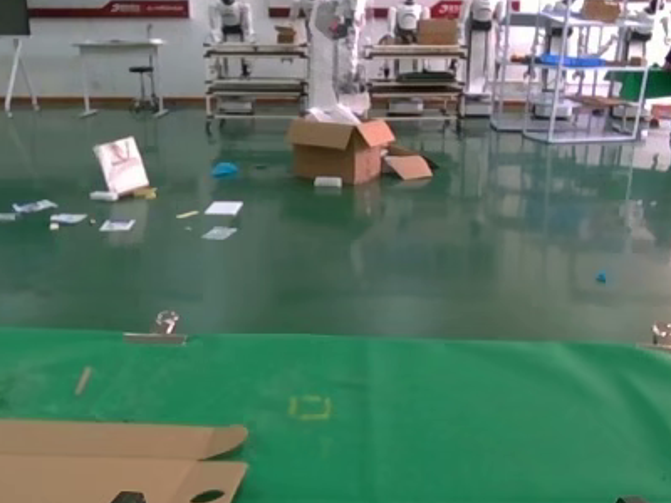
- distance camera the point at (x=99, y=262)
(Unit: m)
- about 3.27 m
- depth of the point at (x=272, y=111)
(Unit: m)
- about 7.10 m
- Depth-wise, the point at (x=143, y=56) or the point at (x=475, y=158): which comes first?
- the point at (x=475, y=158)
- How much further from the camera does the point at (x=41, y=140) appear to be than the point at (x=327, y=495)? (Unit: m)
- about 5.19 m
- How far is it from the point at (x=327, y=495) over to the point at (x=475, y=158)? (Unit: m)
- about 5.16 m
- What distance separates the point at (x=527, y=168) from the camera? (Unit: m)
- about 5.17 m
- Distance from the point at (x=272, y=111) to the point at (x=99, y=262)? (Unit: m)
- about 4.17 m
